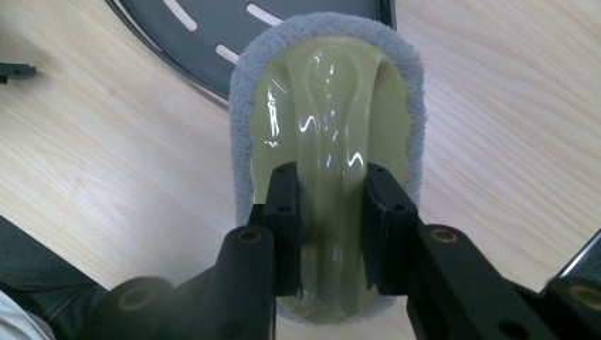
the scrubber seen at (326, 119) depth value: 9 centimetres
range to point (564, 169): 25 centimetres
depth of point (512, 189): 26 centimetres
